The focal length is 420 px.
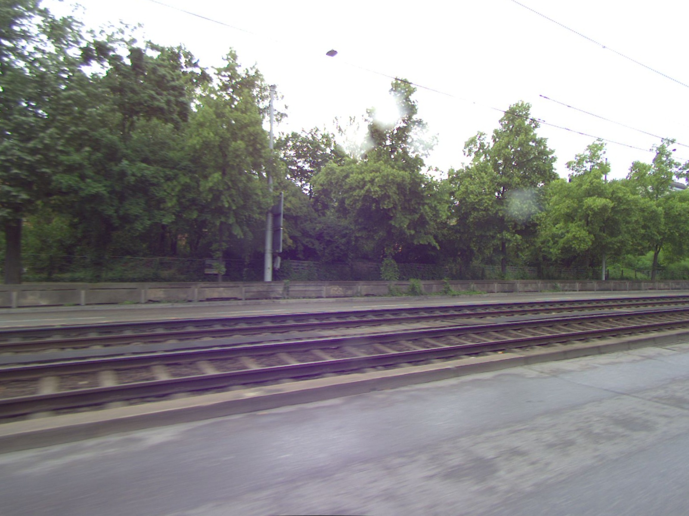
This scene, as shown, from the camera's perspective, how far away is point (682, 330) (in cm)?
957

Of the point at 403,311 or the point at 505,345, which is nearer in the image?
the point at 505,345

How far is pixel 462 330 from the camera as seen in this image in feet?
31.1

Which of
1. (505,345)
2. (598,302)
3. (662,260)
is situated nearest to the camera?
(505,345)

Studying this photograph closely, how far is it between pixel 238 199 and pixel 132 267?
9.70 meters

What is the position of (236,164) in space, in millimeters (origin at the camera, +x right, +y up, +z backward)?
(-5110, 4261, -19743)

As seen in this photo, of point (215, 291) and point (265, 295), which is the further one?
point (265, 295)

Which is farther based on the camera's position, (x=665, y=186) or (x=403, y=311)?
(x=665, y=186)

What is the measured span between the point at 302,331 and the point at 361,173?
53.3 feet

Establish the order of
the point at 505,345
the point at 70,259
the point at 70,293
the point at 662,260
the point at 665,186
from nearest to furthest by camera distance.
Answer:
the point at 505,345 < the point at 70,293 < the point at 70,259 < the point at 665,186 < the point at 662,260

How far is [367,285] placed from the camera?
22.9 metres

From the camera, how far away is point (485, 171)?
30.2 metres

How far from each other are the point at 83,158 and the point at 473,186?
2356cm

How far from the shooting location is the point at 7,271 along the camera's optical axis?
16.8 metres

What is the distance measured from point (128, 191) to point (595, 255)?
44.7 meters

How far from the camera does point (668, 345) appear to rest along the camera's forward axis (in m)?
8.24

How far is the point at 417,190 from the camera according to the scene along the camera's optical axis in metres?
24.9

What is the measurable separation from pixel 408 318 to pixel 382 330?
10.8 feet

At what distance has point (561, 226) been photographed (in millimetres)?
38005

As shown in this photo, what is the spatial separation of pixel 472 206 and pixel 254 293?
1742cm

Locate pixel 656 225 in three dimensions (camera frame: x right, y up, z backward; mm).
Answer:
(27664, 2789, -39102)

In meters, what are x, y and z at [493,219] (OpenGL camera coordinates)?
(11.70, 2.87, -34.13)

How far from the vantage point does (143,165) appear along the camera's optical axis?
1629cm
